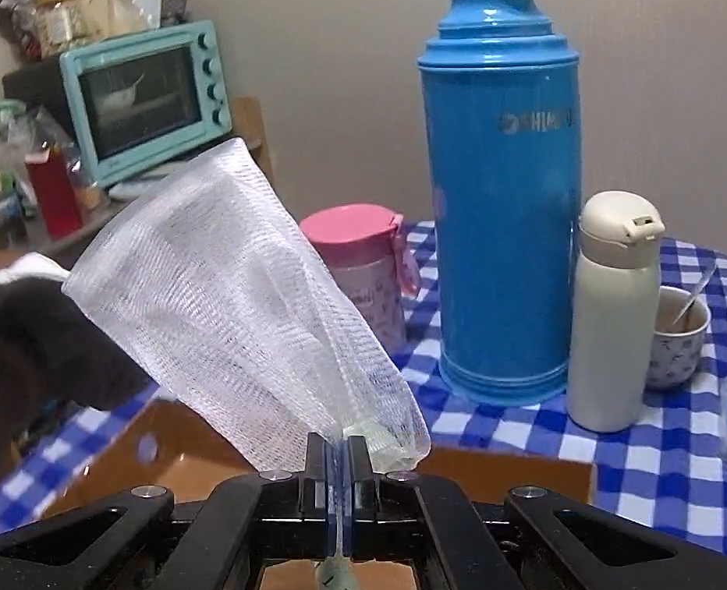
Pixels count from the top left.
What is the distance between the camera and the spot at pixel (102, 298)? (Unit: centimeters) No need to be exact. 17 centimeters
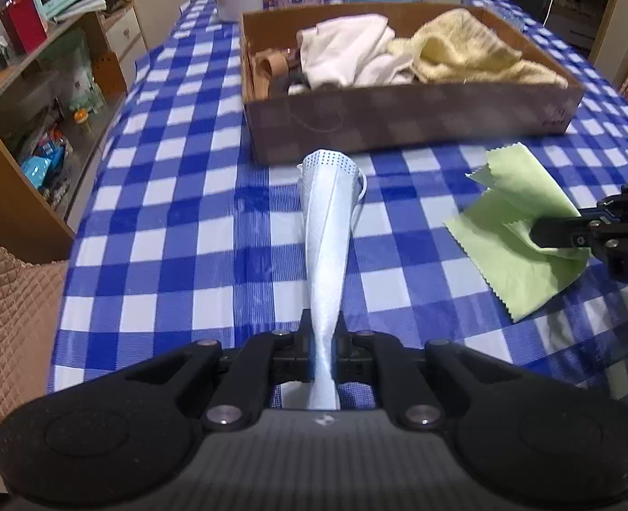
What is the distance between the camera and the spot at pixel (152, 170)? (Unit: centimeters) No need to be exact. 27 centimeters
